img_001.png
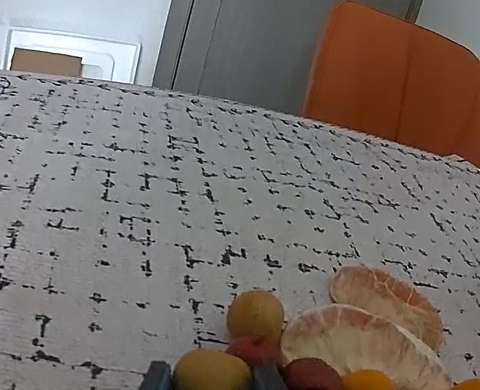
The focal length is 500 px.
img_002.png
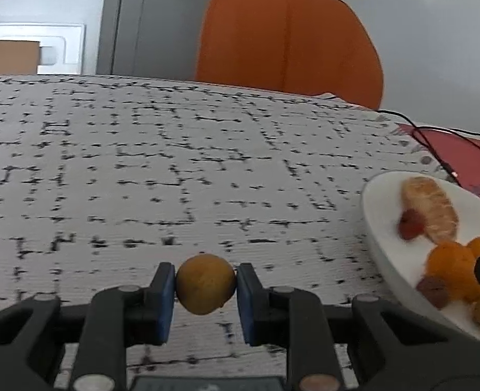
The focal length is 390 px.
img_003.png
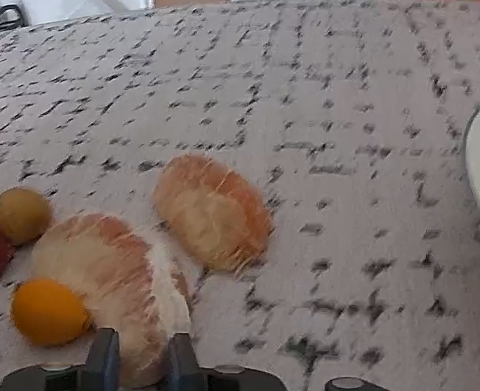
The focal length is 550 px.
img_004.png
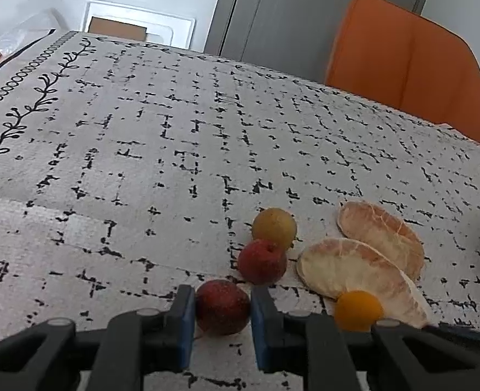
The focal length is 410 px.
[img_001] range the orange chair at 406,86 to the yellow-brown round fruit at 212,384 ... 842 millimeters
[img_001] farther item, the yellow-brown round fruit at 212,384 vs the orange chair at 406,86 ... the orange chair
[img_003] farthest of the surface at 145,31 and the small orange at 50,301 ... the surface at 145,31
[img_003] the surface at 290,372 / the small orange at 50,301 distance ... 83 millimeters
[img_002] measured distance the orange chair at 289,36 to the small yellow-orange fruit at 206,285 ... 770 millimeters
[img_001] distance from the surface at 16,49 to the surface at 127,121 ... 1368 millimeters
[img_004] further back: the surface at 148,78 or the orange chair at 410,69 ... the orange chair at 410,69
